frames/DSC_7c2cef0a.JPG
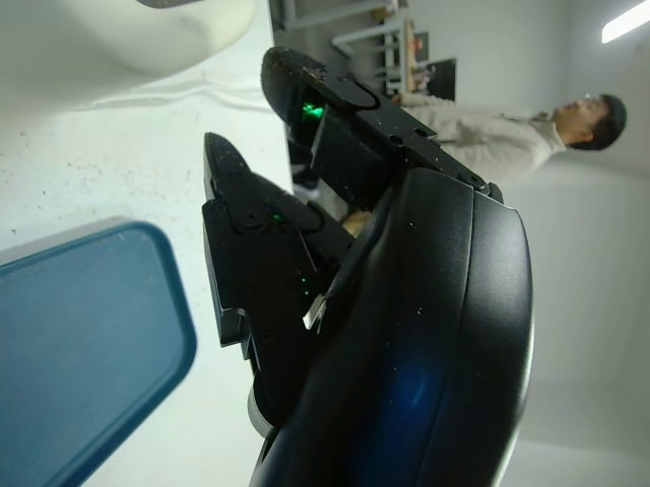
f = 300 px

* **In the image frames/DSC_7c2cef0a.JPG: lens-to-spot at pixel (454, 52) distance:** 3007 millimetres
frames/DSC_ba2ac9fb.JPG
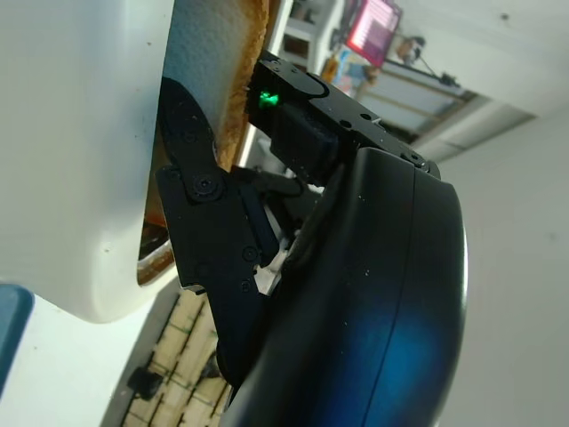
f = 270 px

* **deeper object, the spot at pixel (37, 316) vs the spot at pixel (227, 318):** the spot at pixel (37, 316)
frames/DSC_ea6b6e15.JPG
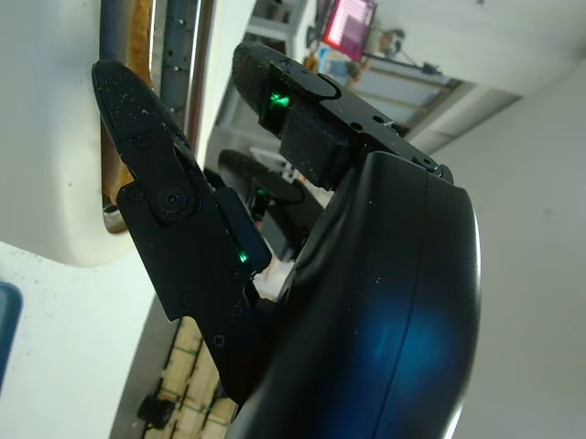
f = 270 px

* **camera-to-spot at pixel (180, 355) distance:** 3172 millimetres
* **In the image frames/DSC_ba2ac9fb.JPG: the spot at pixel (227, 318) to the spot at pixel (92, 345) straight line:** 463 millimetres
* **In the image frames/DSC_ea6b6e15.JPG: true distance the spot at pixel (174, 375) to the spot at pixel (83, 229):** 3775 millimetres
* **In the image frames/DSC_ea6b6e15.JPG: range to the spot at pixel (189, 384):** 3206 millimetres
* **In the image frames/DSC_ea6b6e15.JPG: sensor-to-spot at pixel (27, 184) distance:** 108 millimetres
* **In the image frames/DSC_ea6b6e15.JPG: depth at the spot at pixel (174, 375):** 3187 millimetres
